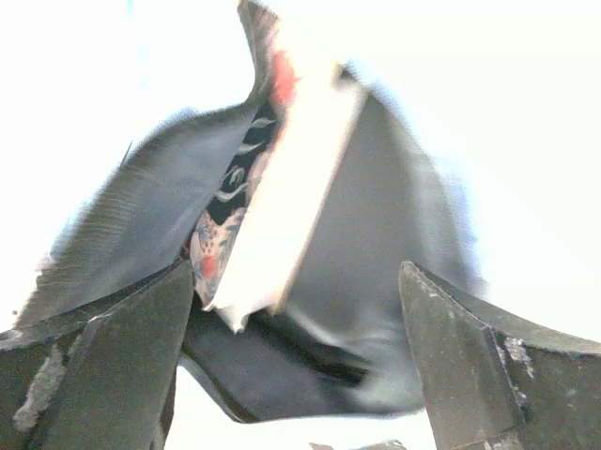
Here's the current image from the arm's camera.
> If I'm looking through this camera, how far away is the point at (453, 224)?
22.0 cm
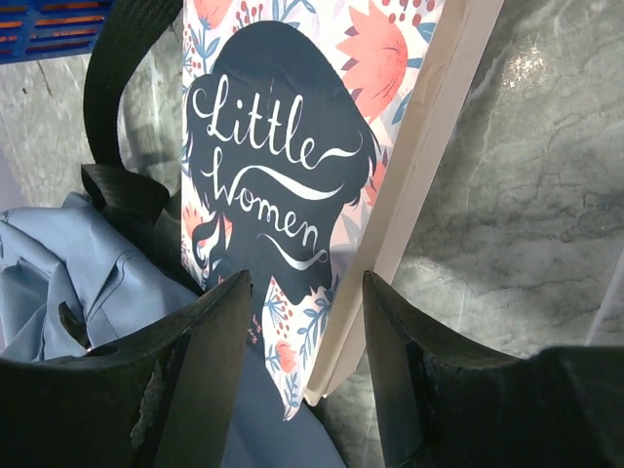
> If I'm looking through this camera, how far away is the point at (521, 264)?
13.2 cm
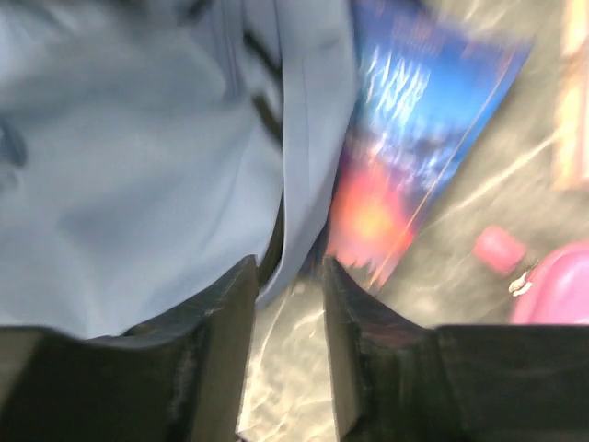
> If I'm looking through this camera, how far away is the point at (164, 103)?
26.4 cm
